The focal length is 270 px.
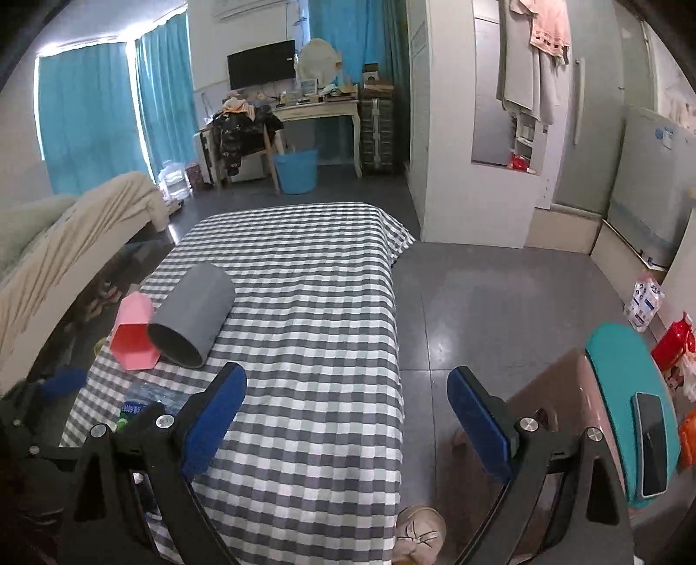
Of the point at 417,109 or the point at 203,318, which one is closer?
the point at 203,318

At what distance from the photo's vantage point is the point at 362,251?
375 mm

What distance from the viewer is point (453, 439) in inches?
23.99

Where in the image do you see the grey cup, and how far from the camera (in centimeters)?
(192, 315), 22.1 centimeters

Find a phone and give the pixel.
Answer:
(650,443)

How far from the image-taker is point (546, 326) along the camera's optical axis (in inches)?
33.79

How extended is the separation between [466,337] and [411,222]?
2.828ft

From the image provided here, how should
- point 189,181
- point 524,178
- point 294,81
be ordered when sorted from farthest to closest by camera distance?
point 189,181 → point 294,81 → point 524,178

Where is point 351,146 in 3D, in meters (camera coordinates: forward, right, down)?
(2.322, 0.032, -1.411)

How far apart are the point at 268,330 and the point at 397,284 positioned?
2.859ft

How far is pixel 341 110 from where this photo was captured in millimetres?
1842

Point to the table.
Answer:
(305, 270)

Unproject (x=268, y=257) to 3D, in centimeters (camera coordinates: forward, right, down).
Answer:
(38.6, -11.9, -5.1)

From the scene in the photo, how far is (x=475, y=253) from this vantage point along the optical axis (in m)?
1.25

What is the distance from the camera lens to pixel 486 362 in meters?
0.78

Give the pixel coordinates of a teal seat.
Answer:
[627,404]

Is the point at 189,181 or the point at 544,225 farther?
the point at 189,181

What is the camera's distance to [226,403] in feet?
0.29

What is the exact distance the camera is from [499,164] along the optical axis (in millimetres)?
1012

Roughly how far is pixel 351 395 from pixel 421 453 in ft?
1.77

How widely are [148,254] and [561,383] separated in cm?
212.3
